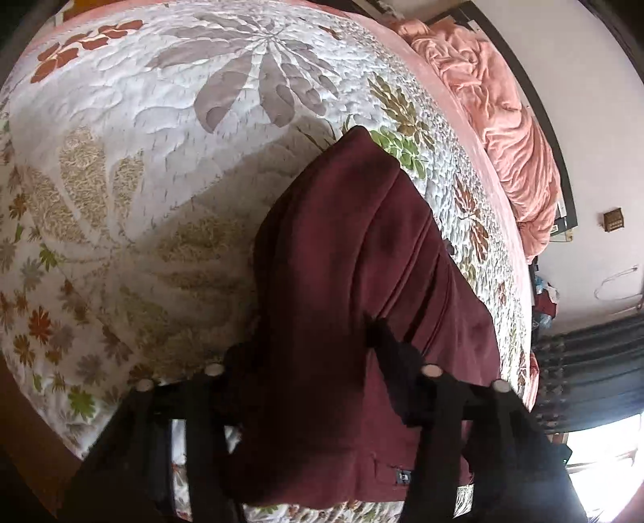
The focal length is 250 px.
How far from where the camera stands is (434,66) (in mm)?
750

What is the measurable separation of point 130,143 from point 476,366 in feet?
1.105

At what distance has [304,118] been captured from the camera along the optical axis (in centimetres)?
15.7

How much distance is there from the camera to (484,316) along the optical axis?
0.241 m

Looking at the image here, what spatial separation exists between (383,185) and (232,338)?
12.4cm

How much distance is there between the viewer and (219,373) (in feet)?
0.229

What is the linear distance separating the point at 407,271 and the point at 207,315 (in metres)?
0.114

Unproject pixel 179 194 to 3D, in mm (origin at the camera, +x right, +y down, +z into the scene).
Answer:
(-66, -32, 97)

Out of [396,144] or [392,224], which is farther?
[396,144]

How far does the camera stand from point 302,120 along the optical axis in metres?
0.156

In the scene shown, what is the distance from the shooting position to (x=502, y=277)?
45.7cm

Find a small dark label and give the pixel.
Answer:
(403,477)

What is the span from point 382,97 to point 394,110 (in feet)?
0.076

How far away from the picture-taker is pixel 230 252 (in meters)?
0.108

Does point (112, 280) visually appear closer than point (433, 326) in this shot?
Yes

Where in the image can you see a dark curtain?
(596,362)

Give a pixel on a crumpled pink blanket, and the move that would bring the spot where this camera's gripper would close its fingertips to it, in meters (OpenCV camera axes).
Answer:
(495, 116), offset (0.797, -0.721, 0.656)

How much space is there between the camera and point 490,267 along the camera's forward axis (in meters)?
0.392

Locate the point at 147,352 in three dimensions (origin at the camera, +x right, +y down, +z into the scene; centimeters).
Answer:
(-7.0, 3.5, 7.5)

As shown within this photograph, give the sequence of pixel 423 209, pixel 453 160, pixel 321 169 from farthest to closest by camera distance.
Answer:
pixel 453 160 > pixel 423 209 > pixel 321 169
